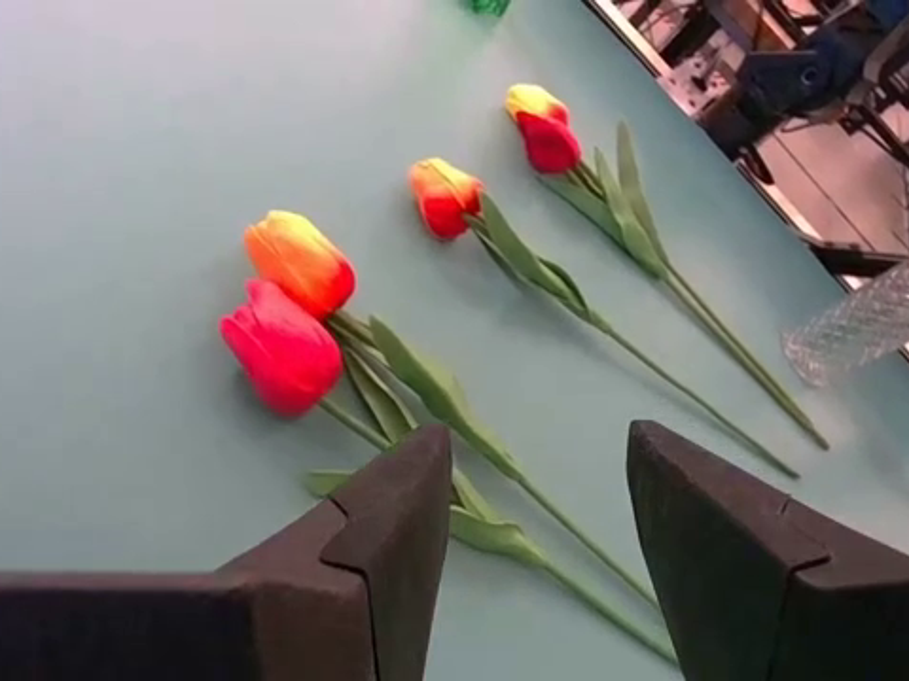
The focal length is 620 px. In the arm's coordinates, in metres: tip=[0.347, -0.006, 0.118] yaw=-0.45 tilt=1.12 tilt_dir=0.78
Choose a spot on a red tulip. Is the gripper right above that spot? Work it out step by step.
Red tulip: pixel (283, 347)
Where the gripper would land: (293, 614)
Error right in the image ≈ -0.029 m
Error up in the image ≈ 0.076 m
Image right, in the arm's axes = (cos(yaw), sin(yaw)) = (cos(-0.45), sin(-0.45)) = (0.900, -0.435)
Image up, in the arm's axes = (-sin(yaw), cos(yaw)) = (0.435, 0.900)
Move = error right × image right + error up × image up = -0.029 × (0.900, -0.435) + 0.076 × (0.435, 0.900) = (0.007, 0.081) m
Goal = tip + move = (0.347, -0.006) + (0.007, 0.081) = (0.354, 0.075) m
Distance to move = √(0.007² + 0.081²) = 0.081 m
Lined up (within 0.02 m)? 0.081 ≥ 0.02, so no
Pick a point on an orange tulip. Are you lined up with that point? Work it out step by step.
Orange tulip: pixel (300, 261)
Where the gripper would land: (293, 614)
Error right in the image ≈ -0.032 m
Error up in the image ≈ 0.111 m
Image right, in the arm's axes = (cos(yaw), sin(yaw)) = (cos(-0.45), sin(-0.45)) = (0.900, -0.435)
Image up, in the arm's axes = (-sin(yaw), cos(yaw)) = (0.435, 0.900)
Move = error right × image right + error up × image up = -0.032 × (0.900, -0.435) + 0.111 × (0.435, 0.900) = (0.019, 0.114) m
Goal = tip + move = (0.347, -0.006) + (0.019, 0.114) = (0.366, 0.108) m
Distance to move = √(0.019² + 0.114²) = 0.116 m
Lined up (within 0.02 m)? 0.116 ≥ 0.02, so no
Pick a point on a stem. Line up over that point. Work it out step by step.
Stem: pixel (548, 566)
Where the gripper would land: (293, 614)
Error right in the image ≈ 0.101 m
Error up in the image ≈ 0.032 m
Image right, in the arm's axes = (cos(yaw), sin(yaw)) = (cos(-0.45), sin(-0.45)) = (0.900, -0.435)
Image up, in the arm's axes = (-sin(yaw), cos(yaw)) = (0.435, 0.900)
Move = error right × image right + error up × image up = 0.101 × (0.900, -0.435) + 0.032 × (0.435, 0.900) = (0.105, -0.015) m
Goal = tip + move = (0.347, -0.006) + (0.105, -0.015) = (0.452, -0.021) m
Distance to move = √(0.105² + (-0.015)²) = 0.106 m
Lined up before the move (within 0.02 m)? 0.106 ≥ 0.02, so no
